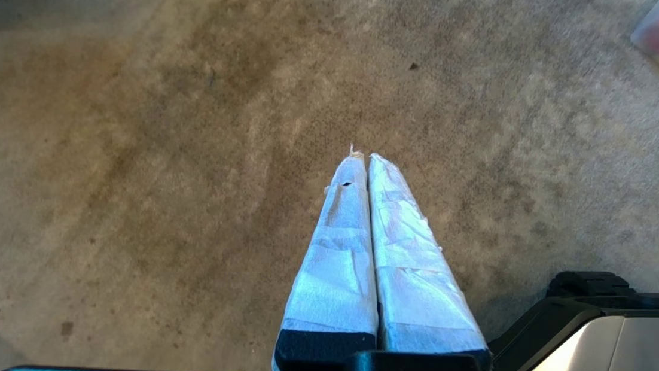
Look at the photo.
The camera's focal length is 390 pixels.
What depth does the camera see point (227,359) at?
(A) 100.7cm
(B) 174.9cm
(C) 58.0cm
(C)
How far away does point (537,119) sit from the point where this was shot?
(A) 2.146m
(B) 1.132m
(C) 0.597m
(C)
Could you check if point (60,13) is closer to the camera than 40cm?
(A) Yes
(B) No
(B)
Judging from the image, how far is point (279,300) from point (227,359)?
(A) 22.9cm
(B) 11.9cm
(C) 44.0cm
(B)
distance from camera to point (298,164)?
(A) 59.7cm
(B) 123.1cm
(A)
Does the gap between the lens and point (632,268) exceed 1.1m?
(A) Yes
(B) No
(B)
